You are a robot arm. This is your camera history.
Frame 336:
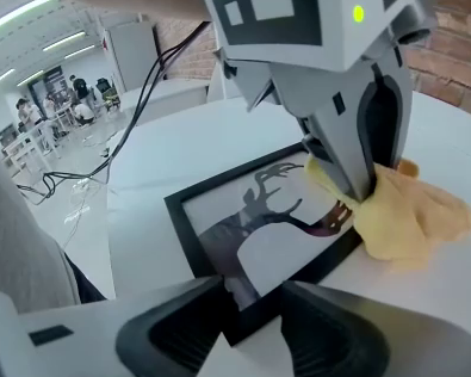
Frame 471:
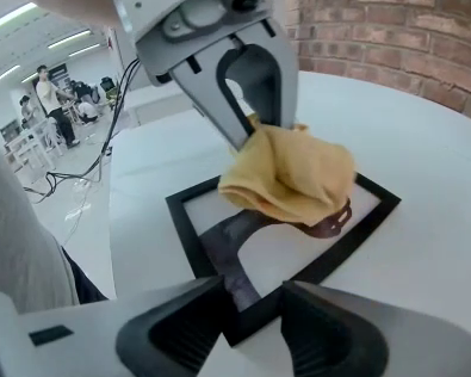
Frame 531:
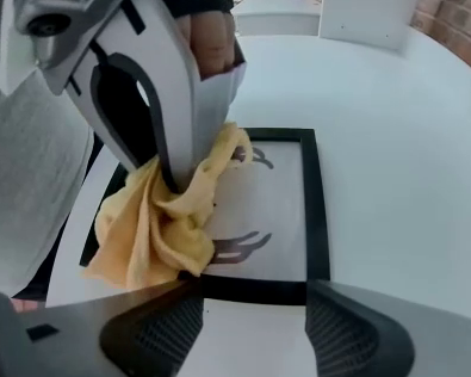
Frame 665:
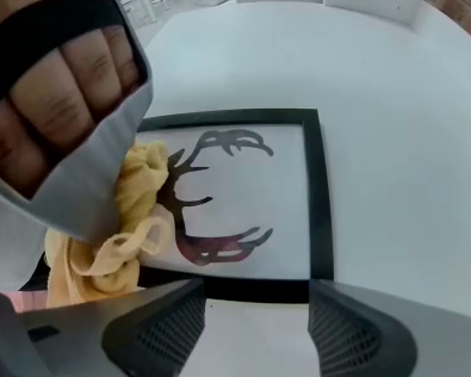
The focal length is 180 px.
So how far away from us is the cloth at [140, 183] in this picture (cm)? 12.2
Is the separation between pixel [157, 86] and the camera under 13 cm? No
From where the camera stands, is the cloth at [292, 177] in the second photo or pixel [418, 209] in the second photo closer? cloth at [292, 177] in the second photo
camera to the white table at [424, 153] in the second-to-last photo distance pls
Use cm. 13.6
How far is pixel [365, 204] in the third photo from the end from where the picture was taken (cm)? 15.4
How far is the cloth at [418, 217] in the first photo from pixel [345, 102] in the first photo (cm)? 10.0
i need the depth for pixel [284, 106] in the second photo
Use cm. 14.0
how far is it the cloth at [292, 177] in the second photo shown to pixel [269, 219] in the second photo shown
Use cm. 5.9
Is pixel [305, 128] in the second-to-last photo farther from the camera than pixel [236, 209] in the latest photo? Yes
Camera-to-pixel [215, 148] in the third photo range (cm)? 12.9
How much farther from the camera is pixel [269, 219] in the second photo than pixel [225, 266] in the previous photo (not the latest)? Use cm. 4.2
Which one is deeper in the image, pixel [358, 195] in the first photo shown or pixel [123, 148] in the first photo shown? pixel [123, 148] in the first photo shown
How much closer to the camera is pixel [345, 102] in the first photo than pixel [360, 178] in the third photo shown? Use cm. 4.6
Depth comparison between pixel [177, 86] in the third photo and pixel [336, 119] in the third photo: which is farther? pixel [336, 119] in the third photo
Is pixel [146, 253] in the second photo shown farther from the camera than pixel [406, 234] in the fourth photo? Yes
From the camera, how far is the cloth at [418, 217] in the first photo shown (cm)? 9.3
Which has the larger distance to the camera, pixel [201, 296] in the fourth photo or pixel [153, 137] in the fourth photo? pixel [153, 137] in the fourth photo
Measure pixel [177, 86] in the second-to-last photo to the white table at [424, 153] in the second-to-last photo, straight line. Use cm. 24.3
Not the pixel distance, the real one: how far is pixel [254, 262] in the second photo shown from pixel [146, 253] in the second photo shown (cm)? 9.9
